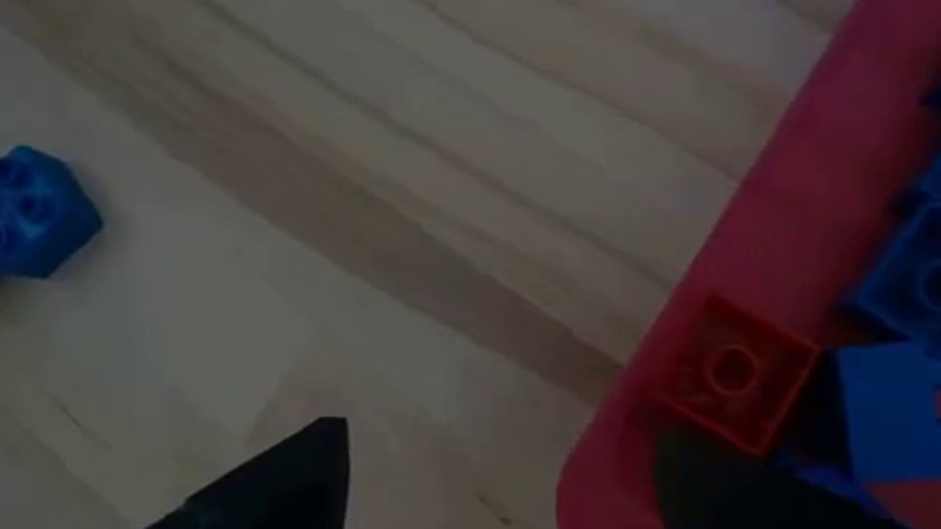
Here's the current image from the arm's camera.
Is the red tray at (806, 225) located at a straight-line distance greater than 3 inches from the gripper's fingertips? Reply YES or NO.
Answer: YES
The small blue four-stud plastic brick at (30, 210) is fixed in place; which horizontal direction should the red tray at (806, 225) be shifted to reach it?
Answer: left
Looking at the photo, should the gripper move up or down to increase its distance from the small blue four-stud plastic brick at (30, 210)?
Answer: down
